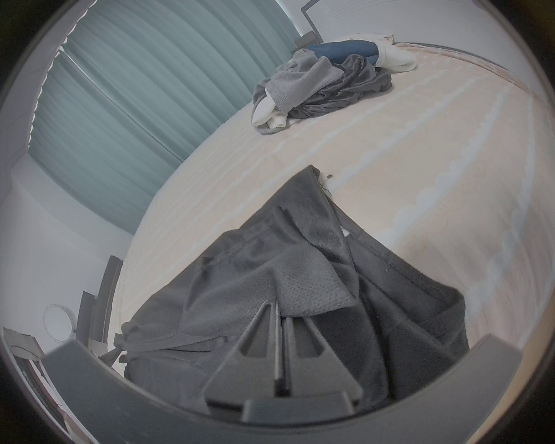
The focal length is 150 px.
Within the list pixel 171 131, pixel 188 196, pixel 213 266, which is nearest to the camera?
pixel 213 266

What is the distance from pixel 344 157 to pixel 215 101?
152.8 cm

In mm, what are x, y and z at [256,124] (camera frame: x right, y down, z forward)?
(-46, -224, 303)

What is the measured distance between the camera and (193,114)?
1104mm

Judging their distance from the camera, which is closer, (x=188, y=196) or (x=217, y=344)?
(x=217, y=344)

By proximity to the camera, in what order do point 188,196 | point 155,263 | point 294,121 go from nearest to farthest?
point 294,121 → point 155,263 → point 188,196

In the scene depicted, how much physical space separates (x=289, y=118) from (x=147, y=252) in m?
0.637

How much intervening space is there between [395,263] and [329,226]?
56 millimetres

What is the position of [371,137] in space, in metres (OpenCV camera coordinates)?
(0.118, -0.106, 0.153)

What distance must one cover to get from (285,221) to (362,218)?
69 millimetres

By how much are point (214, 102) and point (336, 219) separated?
5.224ft

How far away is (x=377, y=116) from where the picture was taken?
165mm

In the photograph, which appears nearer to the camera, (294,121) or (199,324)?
(199,324)

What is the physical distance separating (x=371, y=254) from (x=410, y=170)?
0.093m

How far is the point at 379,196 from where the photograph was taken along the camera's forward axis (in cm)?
11.6

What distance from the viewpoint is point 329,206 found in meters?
0.127

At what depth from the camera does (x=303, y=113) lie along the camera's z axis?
0.835 ft

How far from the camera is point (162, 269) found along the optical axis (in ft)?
0.955

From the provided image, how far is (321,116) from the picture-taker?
24.1 centimetres

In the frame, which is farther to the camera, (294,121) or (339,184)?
(294,121)

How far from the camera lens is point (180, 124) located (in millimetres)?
1126

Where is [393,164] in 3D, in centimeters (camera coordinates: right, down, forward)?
(11.7, -5.7, 12.1)

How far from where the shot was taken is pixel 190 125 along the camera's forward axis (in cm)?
116.6
